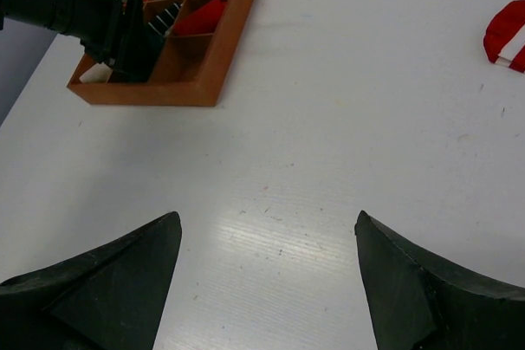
The distance separating the sock at (517, 34) from the fingertips is three hundred seventy-six millimetres.
